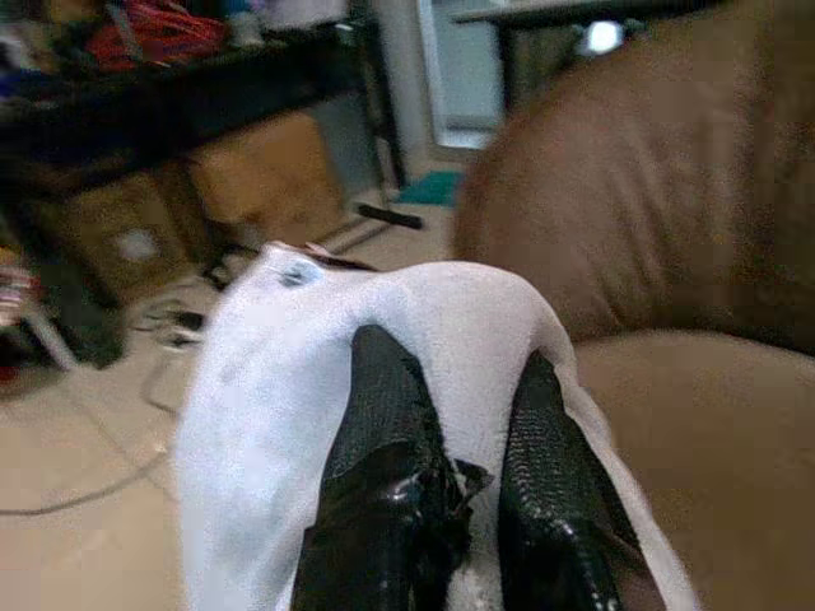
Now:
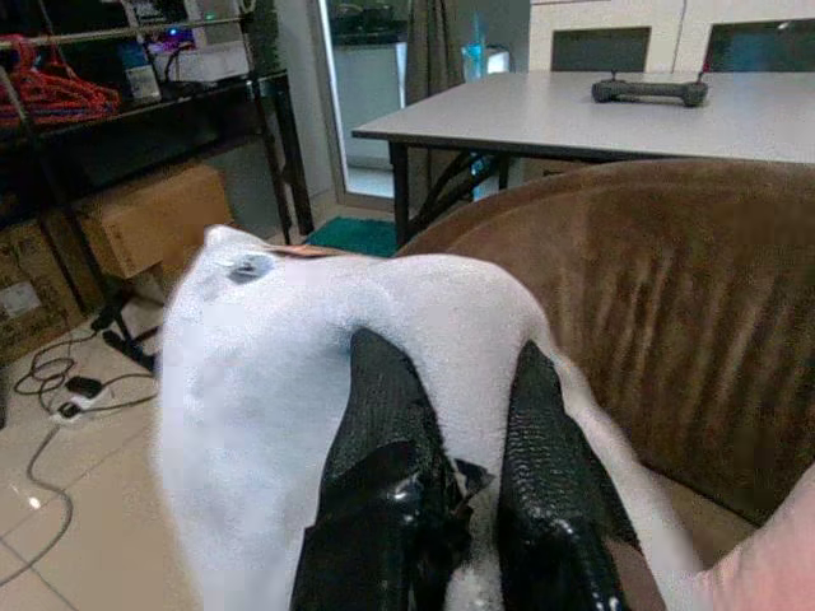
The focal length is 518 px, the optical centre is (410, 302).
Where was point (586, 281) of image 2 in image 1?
[748, 123]
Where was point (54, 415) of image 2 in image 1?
[166, 347]
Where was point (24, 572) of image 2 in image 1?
[138, 476]
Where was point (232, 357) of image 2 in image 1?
moved
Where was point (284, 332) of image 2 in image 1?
moved
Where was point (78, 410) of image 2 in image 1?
[187, 342]
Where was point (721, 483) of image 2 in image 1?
out of view
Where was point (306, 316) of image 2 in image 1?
moved
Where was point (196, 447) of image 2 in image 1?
moved
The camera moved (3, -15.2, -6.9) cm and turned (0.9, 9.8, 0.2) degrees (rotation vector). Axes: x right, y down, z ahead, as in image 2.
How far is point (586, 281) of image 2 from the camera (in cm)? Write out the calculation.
Match in image 1: (748, 123)
Lens distortion: small
Without the rotation = (748, 123) rotated by (-0.9, -9.8, -0.2) degrees = (632, 146)
Disparity in y = 146 − 281 = -135 px
Pixels from centre = 146 − 302 = -156 px
Depth = (focal length × move down − pixels from centre × move ahead) / disparity = (518 × (-15.2) − (-156) × (-6.9)) / (-135) = (-7873.6 − 1076.4) / (-135) = -8950 / (-135) = 66.3 cm
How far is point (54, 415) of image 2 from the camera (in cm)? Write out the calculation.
Match in image 1: (166, 347)
Lens distortion: small
Without the rotation = (166, 347) rotated by (-0.9, -9.8, -0.2) degrees = (47, 361)
Disparity in y = 361 − 415 = -54 px
Pixels from centre = 361 − 302 = 59 px
Depth = (focal length × move down − pixels from centre × move ahead) / disparity = (518 × (-15.2) − 59 × (-6.9)) / (-54) = (-7873.6 − (-407.1)) / (-54) = -7466.5 / (-54) = 138.3 cm
